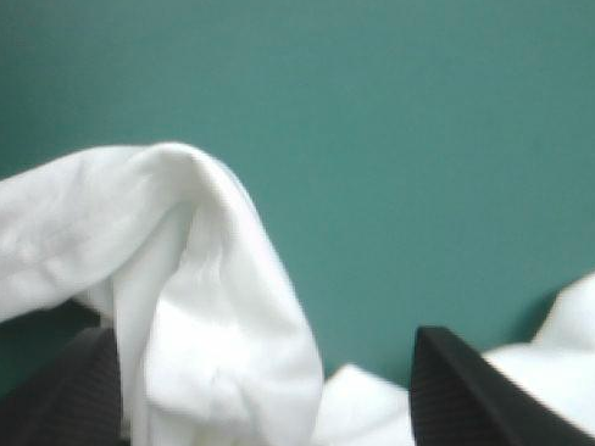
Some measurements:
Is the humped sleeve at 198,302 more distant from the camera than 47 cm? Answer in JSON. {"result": false}
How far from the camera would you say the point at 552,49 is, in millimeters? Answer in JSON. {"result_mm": 281}
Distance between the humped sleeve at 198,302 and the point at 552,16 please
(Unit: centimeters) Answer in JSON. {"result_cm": 21.5}
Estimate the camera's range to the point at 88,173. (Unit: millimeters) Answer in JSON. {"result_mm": 213}
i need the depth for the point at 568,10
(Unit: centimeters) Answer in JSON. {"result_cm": 28.8}
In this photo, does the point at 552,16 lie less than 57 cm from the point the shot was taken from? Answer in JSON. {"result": true}
